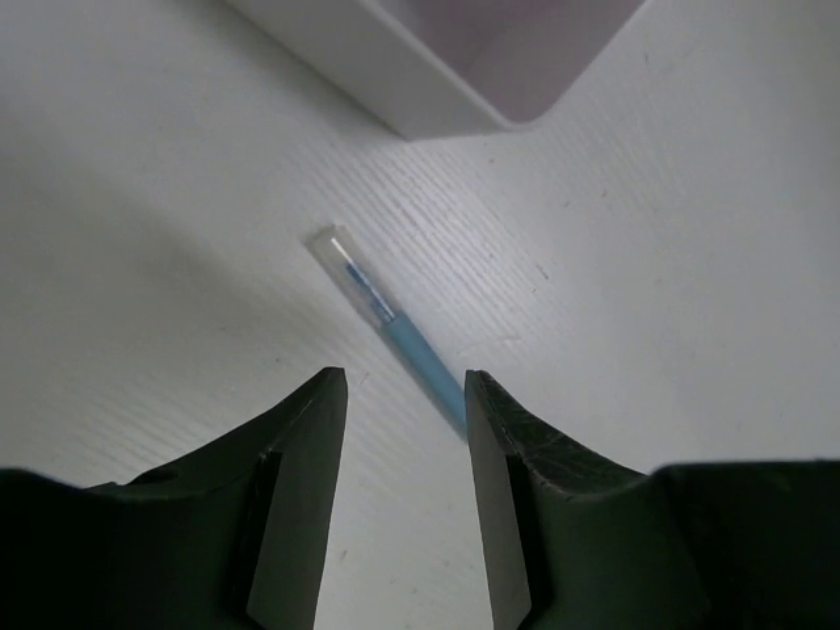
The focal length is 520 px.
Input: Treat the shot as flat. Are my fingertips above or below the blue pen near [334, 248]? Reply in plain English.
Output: In the shot, the fingertips are below the blue pen near [334, 248].
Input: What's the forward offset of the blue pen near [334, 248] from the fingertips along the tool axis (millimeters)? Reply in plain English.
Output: 56 millimetres more.
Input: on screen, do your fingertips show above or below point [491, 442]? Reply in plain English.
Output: In the picture, the fingertips are above point [491, 442].
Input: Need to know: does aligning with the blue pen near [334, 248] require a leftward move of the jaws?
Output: yes
